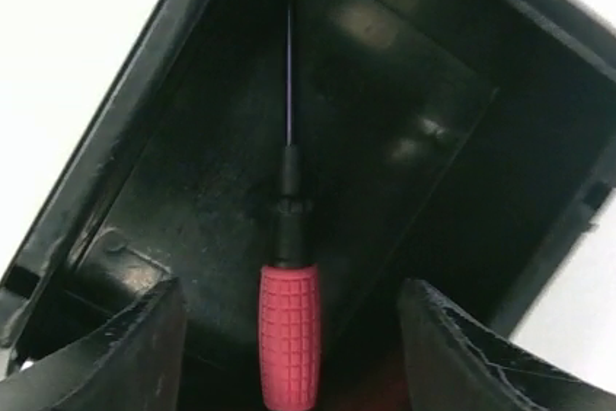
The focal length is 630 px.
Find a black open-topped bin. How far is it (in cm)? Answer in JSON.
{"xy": [481, 104], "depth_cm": 23.3}
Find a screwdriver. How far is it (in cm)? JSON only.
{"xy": [287, 277], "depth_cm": 21.4}
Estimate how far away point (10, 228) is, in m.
0.220
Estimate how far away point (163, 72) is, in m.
0.145
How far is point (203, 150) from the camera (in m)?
0.224
